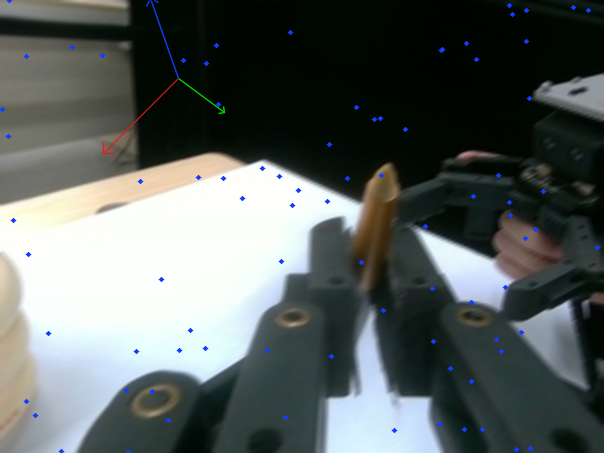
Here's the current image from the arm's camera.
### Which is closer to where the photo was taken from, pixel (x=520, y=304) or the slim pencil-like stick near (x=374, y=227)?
The slim pencil-like stick near (x=374, y=227).

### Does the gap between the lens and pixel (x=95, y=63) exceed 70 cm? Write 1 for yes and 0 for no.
1

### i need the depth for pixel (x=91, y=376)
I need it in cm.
Approx. 27.9 cm.

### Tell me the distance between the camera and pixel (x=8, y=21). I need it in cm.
Approx. 93.3 cm.

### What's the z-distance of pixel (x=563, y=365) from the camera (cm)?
Approx. 37.1 cm.

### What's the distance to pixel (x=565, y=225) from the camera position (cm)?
Approx. 22.4 cm.

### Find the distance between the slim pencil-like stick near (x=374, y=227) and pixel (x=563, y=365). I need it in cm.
Approx. 39.2 cm.

